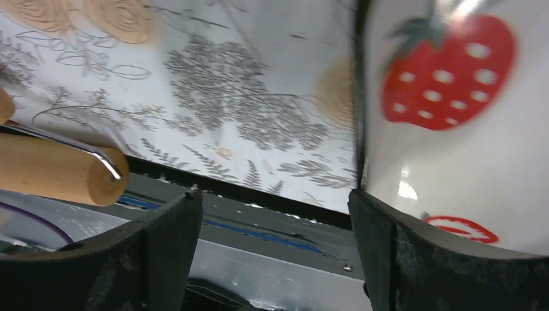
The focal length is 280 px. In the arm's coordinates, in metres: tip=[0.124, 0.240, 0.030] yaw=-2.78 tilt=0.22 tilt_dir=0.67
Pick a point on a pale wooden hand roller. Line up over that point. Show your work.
Pale wooden hand roller: at (48, 170)
Going straight down, the gripper lands at: (285, 154)
Error right in the picture: about -0.150 m
Error up in the picture: about -0.015 m
Picture right, in the arm's axes = (cos(yaw), sin(yaw)) = (cos(-2.78), sin(-2.78)) = (-0.935, -0.354)
Picture up, in the arm's axes = (-sin(yaw), cos(yaw)) = (0.354, -0.935)
Move = error right * picture right + error up * picture up = -0.150 * (-0.935, -0.354) + (-0.015) * (0.354, -0.935) = (0.135, 0.067) m
Goal = tip + move = (0.124, 0.240) + (0.135, 0.067) = (0.259, 0.307) m
Length of the move = sqrt(0.135^2 + 0.067^2) = 0.151 m
Lined up before moving (within 0.02 m)? 0.151 >= 0.02, so no
